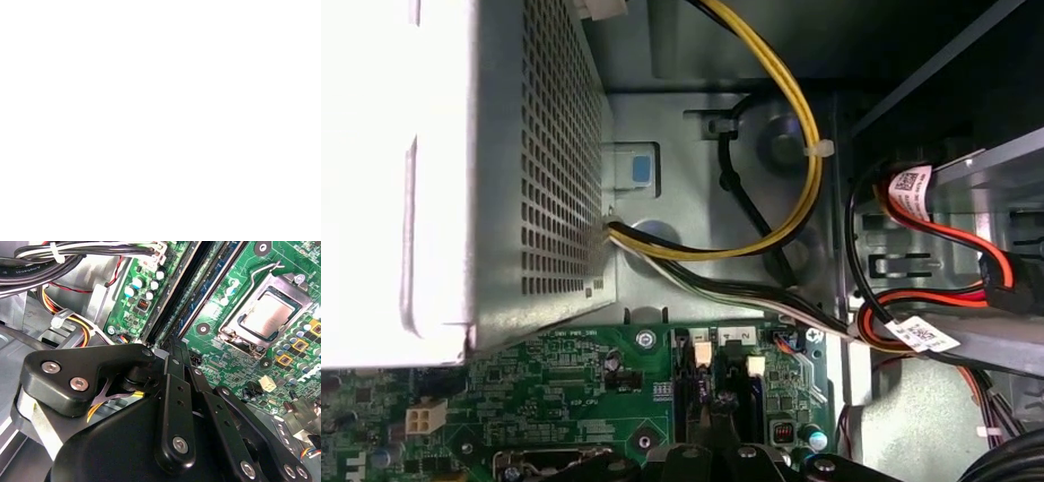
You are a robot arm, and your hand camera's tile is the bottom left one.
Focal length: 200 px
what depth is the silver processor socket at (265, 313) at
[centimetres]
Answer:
about 16.4 cm
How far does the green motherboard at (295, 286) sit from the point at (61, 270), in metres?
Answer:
about 0.167 m
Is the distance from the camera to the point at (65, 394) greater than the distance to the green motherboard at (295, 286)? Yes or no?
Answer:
no
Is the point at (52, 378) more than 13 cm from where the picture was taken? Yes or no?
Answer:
no
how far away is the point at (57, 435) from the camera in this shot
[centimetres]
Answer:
about 6.6 cm
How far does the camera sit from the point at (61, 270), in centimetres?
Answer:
about 11.8 cm
